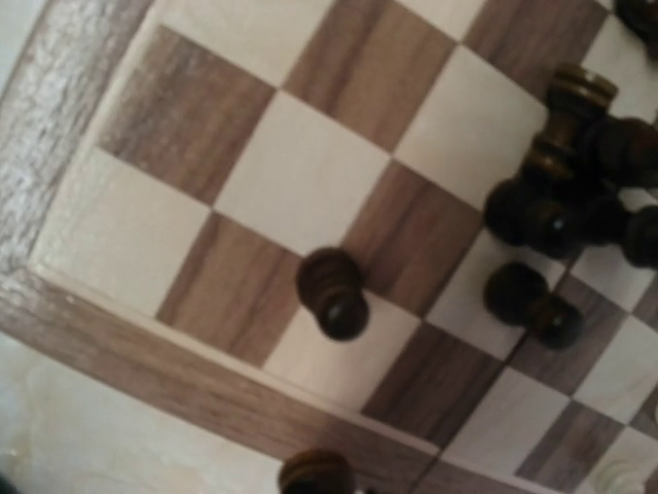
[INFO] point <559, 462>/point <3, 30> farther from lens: point <559, 462>
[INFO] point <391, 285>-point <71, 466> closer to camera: point <391, 285>
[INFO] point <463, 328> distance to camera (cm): 13.3
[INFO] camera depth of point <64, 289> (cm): 11.7
